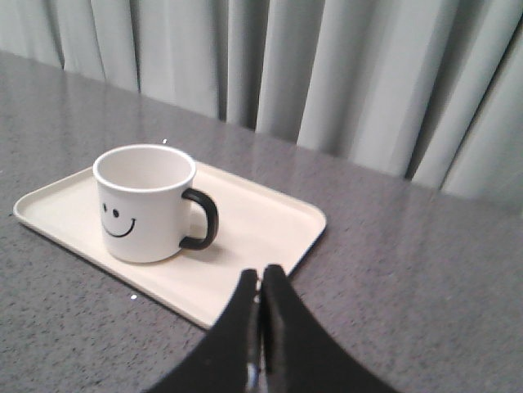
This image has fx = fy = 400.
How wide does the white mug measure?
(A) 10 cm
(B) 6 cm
(A) 10 cm
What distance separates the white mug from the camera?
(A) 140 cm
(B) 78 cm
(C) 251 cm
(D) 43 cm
(D) 43 cm
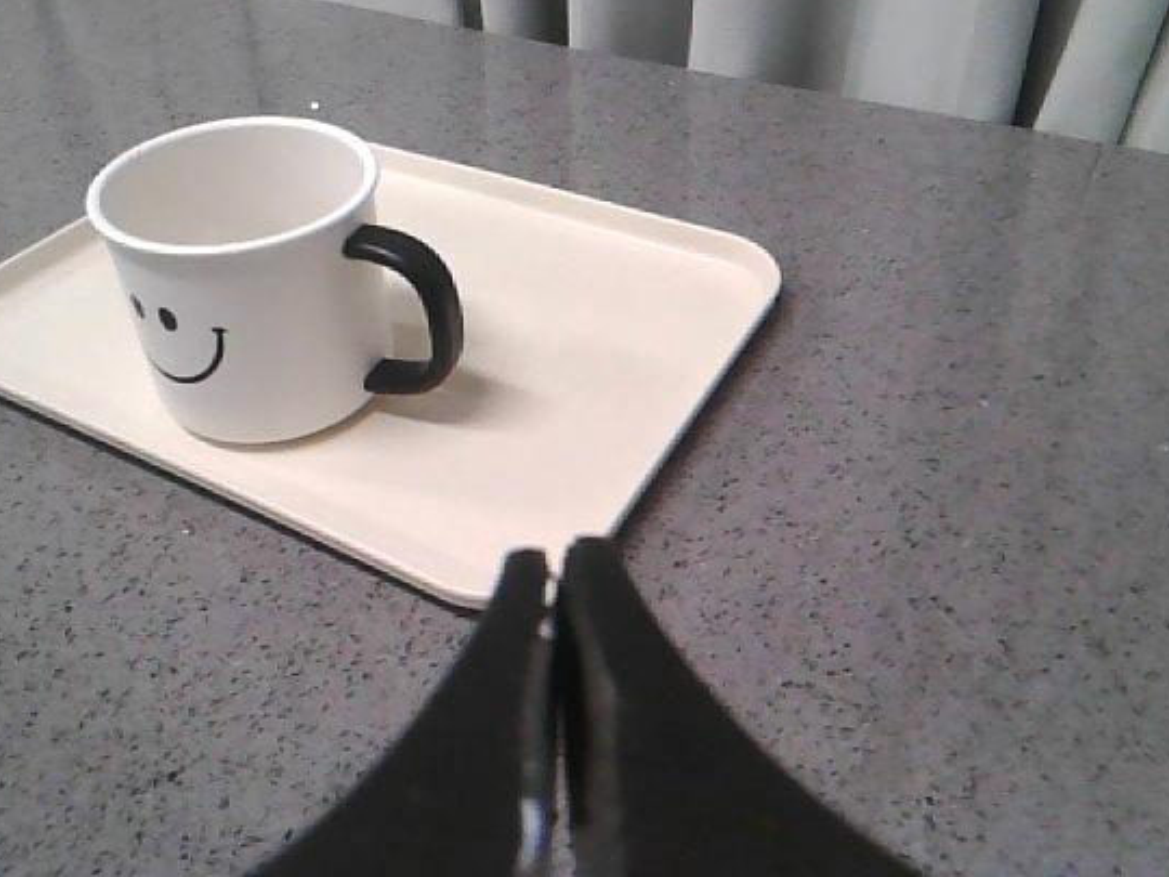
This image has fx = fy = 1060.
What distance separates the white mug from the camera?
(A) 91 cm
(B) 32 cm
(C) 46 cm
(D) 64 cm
(B) 32 cm
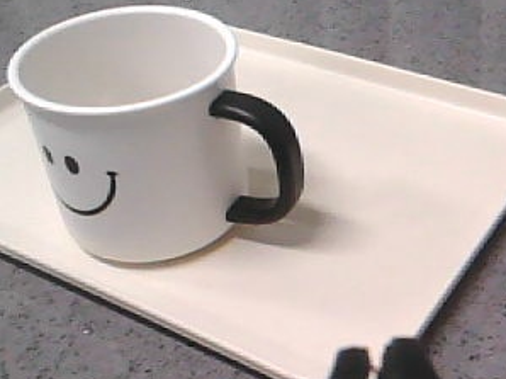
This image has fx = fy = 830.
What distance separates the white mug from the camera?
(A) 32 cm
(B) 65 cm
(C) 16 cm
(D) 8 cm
(A) 32 cm
